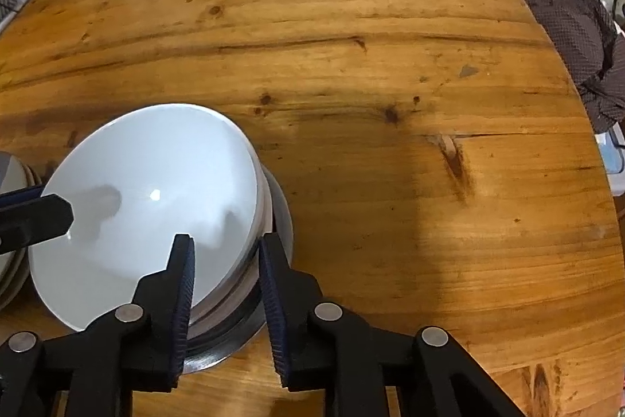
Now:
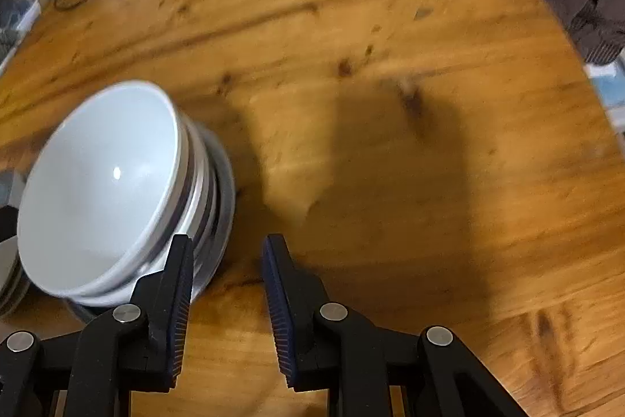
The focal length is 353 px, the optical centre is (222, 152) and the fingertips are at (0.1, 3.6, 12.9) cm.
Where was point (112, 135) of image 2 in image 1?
[155, 153]
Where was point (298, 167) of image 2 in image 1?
[339, 209]
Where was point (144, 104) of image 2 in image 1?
[202, 127]
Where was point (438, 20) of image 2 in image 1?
[481, 83]
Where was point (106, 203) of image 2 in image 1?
[138, 223]
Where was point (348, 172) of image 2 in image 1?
[390, 222]
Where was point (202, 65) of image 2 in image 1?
[236, 77]
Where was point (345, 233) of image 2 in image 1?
[380, 281]
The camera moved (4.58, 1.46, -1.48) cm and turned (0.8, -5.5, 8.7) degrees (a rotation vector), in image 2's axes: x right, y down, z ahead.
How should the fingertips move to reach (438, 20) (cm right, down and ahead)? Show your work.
Same point in image 1: (481, 83)
Lens distortion: too large to triangulate
Depth by eye: about 19.8 cm
Right of the camera: about 14.9 cm
Down from the camera: about -9.1 cm
From the fingertips = (right, down, depth) - fingertips = (14.9, -9.1, 19.8) - (0.1, 3.6, 12.9) = (14.8, -12.7, 6.9) cm
Between the fingers? no
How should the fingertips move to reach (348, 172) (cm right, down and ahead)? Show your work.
Same point in image 1: (390, 222)
Lens distortion: too large to triangulate
Depth by eye: about 18.2 cm
Right of the camera: about 6.8 cm
Down from the camera: about 1.1 cm
From the fingertips = (right, down, depth) - fingertips = (6.8, 1.1, 18.2) - (0.1, 3.6, 12.9) = (6.7, -2.5, 5.3) cm
Between the fingers? no
